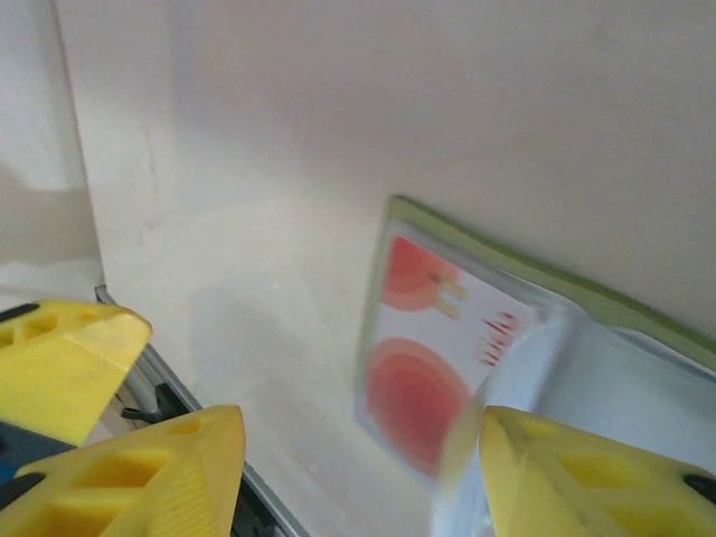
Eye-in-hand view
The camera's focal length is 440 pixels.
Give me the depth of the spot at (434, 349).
It's roughly 0.146m from the lens.

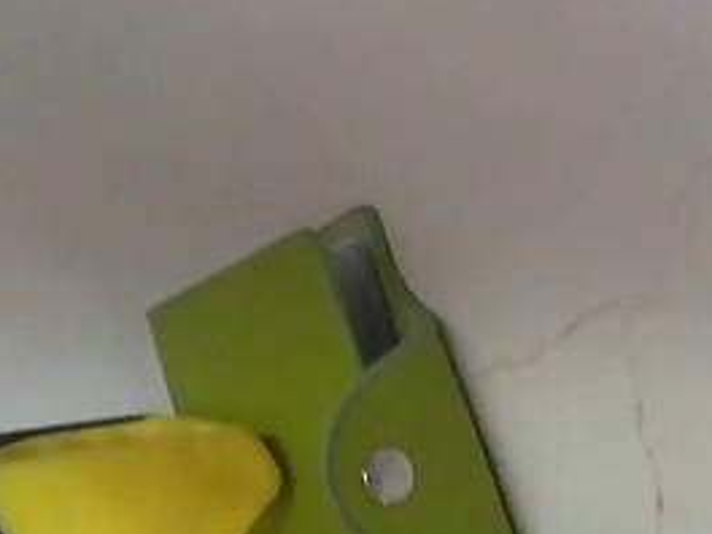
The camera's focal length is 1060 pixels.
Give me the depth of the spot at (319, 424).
It's roughly 0.214m from the lens.

